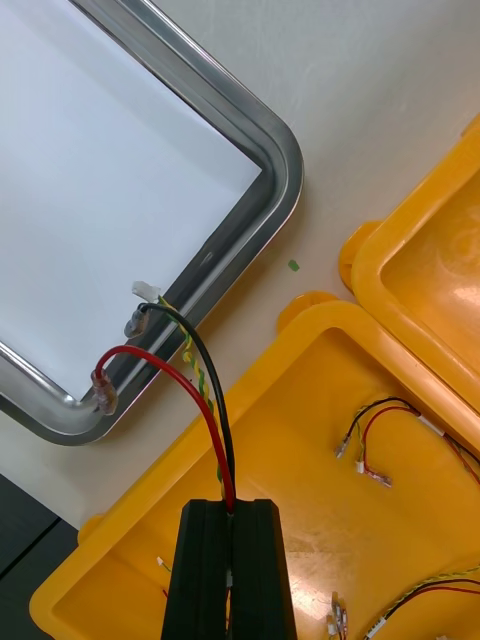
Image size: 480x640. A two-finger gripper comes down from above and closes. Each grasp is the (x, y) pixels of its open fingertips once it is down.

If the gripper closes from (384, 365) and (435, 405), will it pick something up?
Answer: No

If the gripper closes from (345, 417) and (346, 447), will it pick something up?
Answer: No

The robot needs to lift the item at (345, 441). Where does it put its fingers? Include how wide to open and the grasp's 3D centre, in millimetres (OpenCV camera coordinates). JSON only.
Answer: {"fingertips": [[332, 418], [365, 436]], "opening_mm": 29, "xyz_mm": [86, 79, 289]}

